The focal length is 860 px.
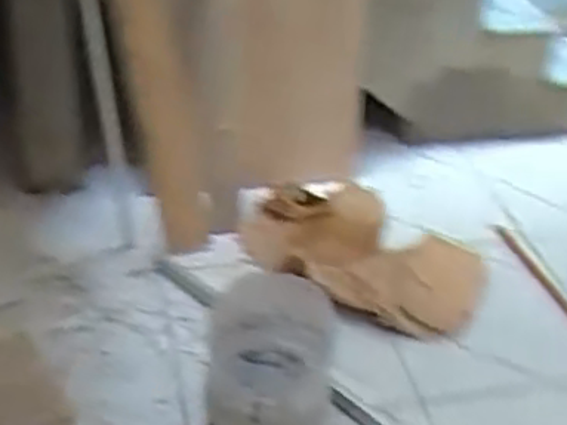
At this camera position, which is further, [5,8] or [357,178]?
[357,178]

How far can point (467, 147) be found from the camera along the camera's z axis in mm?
2806

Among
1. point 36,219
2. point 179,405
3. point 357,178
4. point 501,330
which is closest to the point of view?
point 179,405

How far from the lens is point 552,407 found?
186.4cm

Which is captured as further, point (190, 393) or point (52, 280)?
point (52, 280)

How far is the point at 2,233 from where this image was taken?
6.751 ft

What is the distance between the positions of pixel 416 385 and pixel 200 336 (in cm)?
50.3

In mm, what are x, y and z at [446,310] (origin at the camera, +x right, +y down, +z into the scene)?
(400, 240, 2108)

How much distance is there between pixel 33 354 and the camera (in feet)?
5.148

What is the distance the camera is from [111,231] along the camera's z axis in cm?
225.6

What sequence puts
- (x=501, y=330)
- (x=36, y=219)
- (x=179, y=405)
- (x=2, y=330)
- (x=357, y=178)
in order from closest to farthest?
(x=2, y=330) < (x=179, y=405) < (x=501, y=330) < (x=36, y=219) < (x=357, y=178)

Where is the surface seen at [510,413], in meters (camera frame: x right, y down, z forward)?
(0.487, 0.433, 1.849)

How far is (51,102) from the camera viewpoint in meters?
2.156

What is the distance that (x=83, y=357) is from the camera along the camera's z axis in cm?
189.7

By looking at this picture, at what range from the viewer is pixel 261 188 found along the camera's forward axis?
2189 millimetres

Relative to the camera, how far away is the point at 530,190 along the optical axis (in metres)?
2.440

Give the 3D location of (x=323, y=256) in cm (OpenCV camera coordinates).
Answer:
(10.5, 11.6, 224.1)

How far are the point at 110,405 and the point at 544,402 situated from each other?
0.928 m

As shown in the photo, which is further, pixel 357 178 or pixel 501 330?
pixel 357 178

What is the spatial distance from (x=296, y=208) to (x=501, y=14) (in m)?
0.899

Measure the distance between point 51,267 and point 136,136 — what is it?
0.377 meters

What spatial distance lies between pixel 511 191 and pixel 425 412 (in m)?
0.809

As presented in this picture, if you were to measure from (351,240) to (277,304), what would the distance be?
496 millimetres
